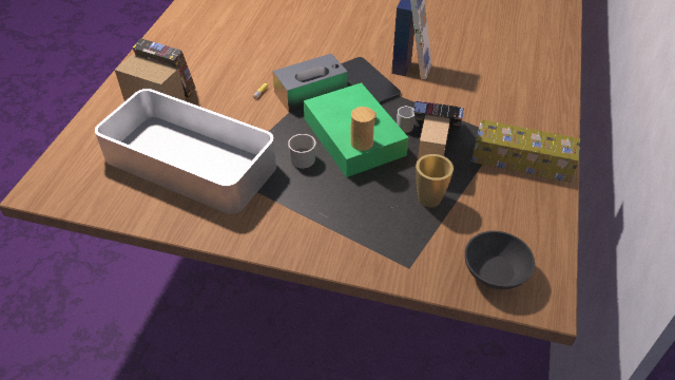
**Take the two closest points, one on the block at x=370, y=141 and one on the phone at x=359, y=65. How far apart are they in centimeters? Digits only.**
0.9

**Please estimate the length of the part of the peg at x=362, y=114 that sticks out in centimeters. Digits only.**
6.6

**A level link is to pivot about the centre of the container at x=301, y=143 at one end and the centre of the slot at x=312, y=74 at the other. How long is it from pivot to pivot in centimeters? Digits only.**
18.8

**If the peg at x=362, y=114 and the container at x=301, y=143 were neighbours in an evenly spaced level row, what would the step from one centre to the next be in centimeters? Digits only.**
10.8

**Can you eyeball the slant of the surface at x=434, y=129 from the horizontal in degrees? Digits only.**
0

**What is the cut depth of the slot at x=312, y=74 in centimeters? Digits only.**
2.3

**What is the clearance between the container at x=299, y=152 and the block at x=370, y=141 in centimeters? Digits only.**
2.6

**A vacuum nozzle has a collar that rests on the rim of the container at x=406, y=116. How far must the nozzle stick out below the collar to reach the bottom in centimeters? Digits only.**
3.0

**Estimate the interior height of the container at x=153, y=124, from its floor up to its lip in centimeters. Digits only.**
6.5

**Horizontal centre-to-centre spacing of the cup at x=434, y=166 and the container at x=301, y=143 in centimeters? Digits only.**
24.5

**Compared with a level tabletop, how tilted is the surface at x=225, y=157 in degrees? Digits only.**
0

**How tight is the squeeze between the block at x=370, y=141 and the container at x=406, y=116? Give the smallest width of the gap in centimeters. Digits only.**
2.1

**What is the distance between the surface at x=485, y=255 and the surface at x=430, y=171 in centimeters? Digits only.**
17.3

